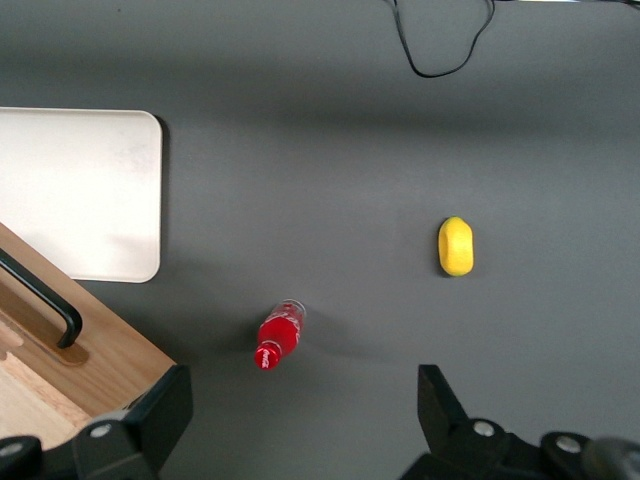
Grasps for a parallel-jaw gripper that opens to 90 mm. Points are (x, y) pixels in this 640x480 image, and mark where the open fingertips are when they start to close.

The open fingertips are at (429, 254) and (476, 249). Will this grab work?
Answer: Yes

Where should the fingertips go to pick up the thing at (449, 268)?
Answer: [[433, 266], [474, 227]]

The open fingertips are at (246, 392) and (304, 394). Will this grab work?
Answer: No

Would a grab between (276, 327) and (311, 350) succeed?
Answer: No

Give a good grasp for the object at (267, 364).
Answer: [[253, 339], [290, 359]]

